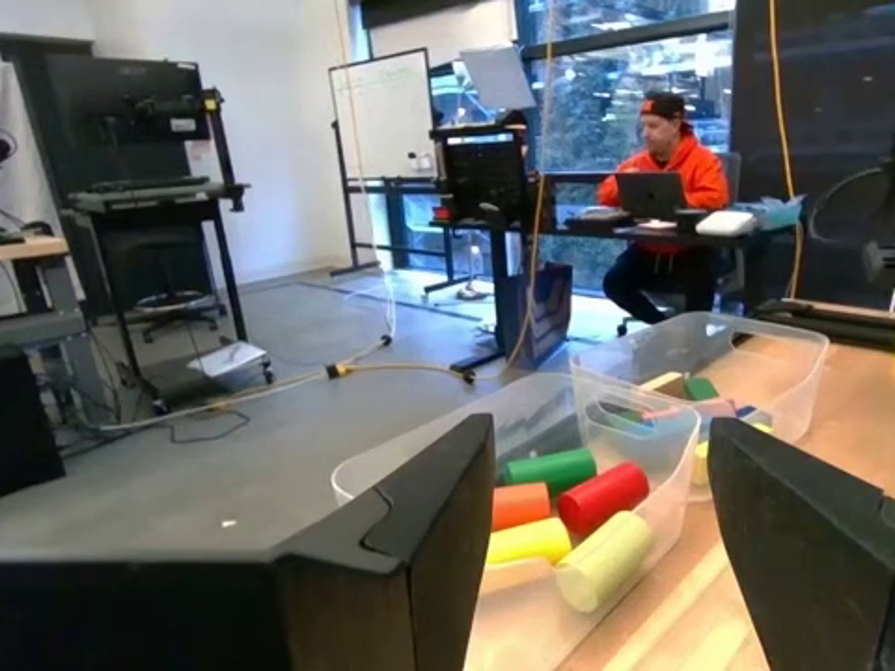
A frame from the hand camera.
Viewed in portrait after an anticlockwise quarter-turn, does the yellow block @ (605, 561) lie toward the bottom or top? top
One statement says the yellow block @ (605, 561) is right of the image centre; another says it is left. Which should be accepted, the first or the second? the first
